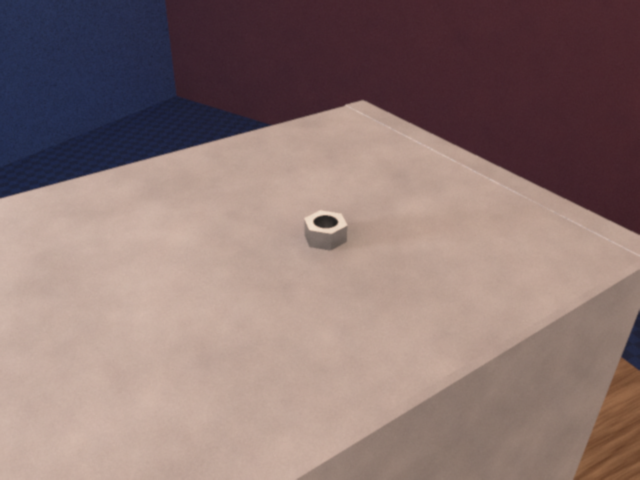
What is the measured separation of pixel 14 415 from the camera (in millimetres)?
219

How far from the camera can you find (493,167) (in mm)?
381

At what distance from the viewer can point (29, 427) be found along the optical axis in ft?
0.706

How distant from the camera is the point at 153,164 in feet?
1.245

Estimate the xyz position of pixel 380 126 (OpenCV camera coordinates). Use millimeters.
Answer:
(42, -78, 431)

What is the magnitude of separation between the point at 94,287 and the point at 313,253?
102mm

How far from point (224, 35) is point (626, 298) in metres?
3.433

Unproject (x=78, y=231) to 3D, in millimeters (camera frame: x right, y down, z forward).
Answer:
(-123, -4, 317)

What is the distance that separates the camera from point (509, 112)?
2.722 m

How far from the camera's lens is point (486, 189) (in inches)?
14.14

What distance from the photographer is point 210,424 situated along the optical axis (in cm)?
21.7

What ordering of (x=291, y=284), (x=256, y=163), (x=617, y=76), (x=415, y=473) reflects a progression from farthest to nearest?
(x=617, y=76)
(x=256, y=163)
(x=291, y=284)
(x=415, y=473)

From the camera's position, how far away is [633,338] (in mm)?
2125

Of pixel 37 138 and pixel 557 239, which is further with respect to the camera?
pixel 37 138

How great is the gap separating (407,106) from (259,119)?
97.9 cm

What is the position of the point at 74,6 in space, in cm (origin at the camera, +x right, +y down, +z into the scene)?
(-123.6, -117.5, 314.0)

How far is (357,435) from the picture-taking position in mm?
214

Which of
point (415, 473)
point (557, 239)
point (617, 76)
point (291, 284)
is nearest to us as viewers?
point (415, 473)

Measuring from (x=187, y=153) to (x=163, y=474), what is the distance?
0.234 metres

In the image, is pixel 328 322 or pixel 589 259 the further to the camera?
pixel 589 259

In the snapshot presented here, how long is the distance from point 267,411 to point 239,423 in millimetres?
11

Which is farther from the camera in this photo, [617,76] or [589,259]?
[617,76]

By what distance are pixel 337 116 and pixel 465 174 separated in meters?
0.114
